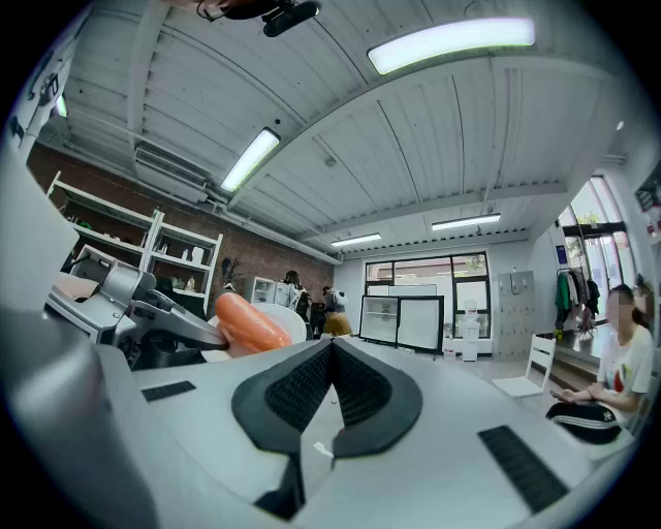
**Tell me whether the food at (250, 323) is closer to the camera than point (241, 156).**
Yep

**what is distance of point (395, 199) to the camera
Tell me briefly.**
2.37 m from the camera.

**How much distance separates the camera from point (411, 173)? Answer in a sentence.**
The depth is 1.78 m.

